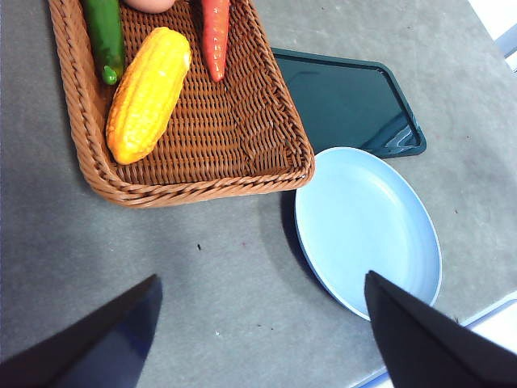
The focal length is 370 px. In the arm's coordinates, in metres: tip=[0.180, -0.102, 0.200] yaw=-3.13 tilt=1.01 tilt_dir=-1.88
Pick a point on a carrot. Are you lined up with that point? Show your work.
Carrot: at (216, 33)
Going straight down, the gripper lands at: (152, 363)
Error right in the image ≈ 0.003 m
Error up in the image ≈ 0.300 m
Image right, in the arm's axes = (cos(yaw), sin(yaw)) = (cos(-3.13), sin(-3.13)) = (-1.000, -0.012)
Image up, in the arm's axes = (-sin(yaw), cos(yaw)) = (0.012, -1.000)
Move = error right * image right + error up * image up = 0.003 * (-1.000, -0.012) + 0.300 * (0.012, -1.000) = (0.001, -0.300) m
New position = tip + move = (0.180, -0.102) + (0.001, -0.300) = (0.181, -0.402) m
Length of the move = sqrt(0.001^2 + (-0.300)^2) = 0.300 m
Lined up (within 0.02 m)? 0.300 >= 0.02, so no
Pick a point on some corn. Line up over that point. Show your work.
Corn: at (147, 94)
Going straight down, the gripper lands at: (152, 363)
Error right in the image ≈ -0.048 m
Error up in the image ≈ 0.182 m
Image right, in the arm's axes = (cos(yaw), sin(yaw)) = (cos(-3.13), sin(-3.13)) = (-1.000, -0.012)
Image up, in the arm's axes = (-sin(yaw), cos(yaw)) = (0.012, -1.000)
Move = error right * image right + error up * image up = -0.048 * (-1.000, -0.012) + 0.182 * (0.012, -1.000) = (0.050, -0.181) m
New position = tip + move = (0.180, -0.102) + (0.050, -0.181) = (0.230, -0.283) m
Length of the move = sqrt(0.050^2 + (-0.181)^2) = 0.188 m
Lined up already (within 0.02 m)? 0.188 >= 0.02, so no
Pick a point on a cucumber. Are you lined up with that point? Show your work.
Cucumber: at (106, 36)
Going straight down, the gripper lands at: (152, 363)
Error right in the image ≈ -0.090 m
Error up in the image ≈ 0.246 m
Image right, in the arm's axes = (cos(yaw), sin(yaw)) = (cos(-3.13), sin(-3.13)) = (-1.000, -0.012)
Image up, in the arm's axes = (-sin(yaw), cos(yaw)) = (0.012, -1.000)
Move = error right * image right + error up * image up = -0.090 * (-1.000, -0.012) + 0.246 * (0.012, -1.000) = (0.093, -0.245) m
New position = tip + move = (0.180, -0.102) + (0.093, -0.245) = (0.273, -0.347) m
Length of the move = sqrt(0.093^2 + (-0.245)^2) = 0.262 m
Lined up (within 0.02 m)? 0.262 >= 0.02, so no
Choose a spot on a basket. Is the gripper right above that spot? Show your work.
Basket: at (266, 121)
Going straight down, the gripper lands at: (152, 363)
Error right in the image ≈ 0.065 m
Error up in the image ≈ 0.214 m
Image right, in the arm's axes = (cos(yaw), sin(yaw)) = (cos(-3.13), sin(-3.13)) = (-1.000, -0.012)
Image up, in the arm's axes = (-sin(yaw), cos(yaw)) = (0.012, -1.000)
Move = error right * image right + error up * image up = 0.065 * (-1.000, -0.012) + 0.214 * (0.012, -1.000) = (-0.062, -0.215) m
New position = tip + move = (0.180, -0.102) + (-0.062, -0.215) = (0.118, -0.317) m
Length of the move = sqrt((-0.062)^2 + (-0.215)^2) = 0.224 m
Lined up (within 0.02 m)? 0.224 >= 0.02, so no
